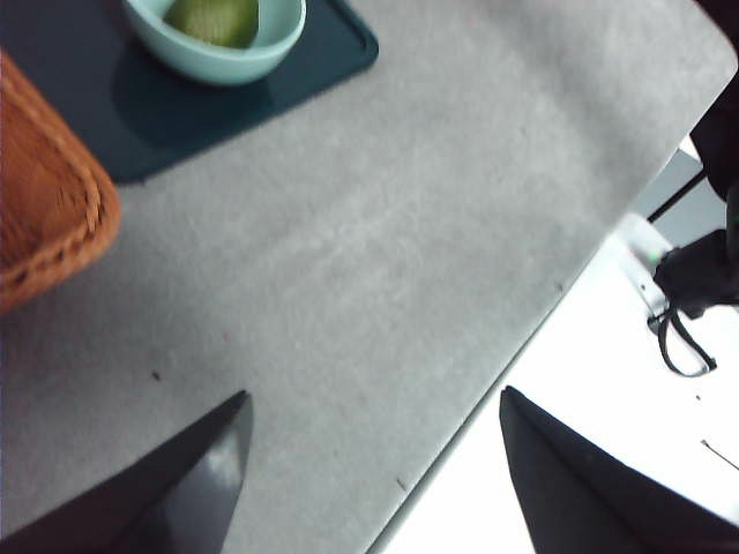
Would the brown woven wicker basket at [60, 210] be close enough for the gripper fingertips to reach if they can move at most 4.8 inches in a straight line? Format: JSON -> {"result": false}
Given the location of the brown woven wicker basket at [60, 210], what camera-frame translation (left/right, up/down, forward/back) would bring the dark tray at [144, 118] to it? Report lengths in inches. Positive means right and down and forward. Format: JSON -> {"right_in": -0.3, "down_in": 2.8, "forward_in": -3.2}
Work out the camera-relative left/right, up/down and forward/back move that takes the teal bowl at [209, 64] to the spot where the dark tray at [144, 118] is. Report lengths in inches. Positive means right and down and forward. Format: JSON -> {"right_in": -1.8, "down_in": 1.3, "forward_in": 0.3}
